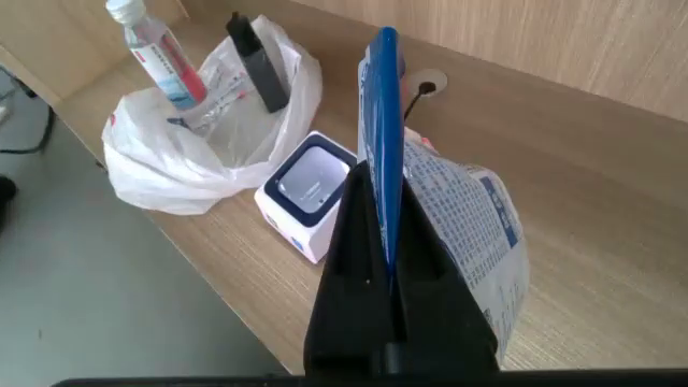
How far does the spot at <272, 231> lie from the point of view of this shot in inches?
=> About 16.8 in
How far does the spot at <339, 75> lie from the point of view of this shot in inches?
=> About 22.8 in
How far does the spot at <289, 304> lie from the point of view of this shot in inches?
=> About 14.8 in
